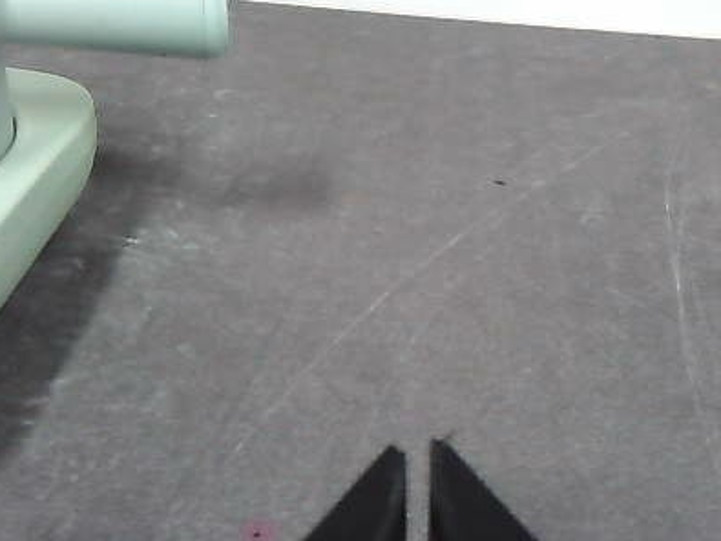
- What's the camera depth reading for point (106, 207)?
- around 406 millimetres
- Work out whether point (106, 231) or point (429, 141) is the more distant one.
- point (429, 141)
- which is nearer, point (709, 181) or point (20, 172)
- point (20, 172)
- What distance is point (311, 41) from the camera at?
- around 625 millimetres
- Along the viewing direction, how far away is point (154, 479)?
- around 268 millimetres
- Point (106, 207) and point (20, 172): distance?
- around 90 millimetres
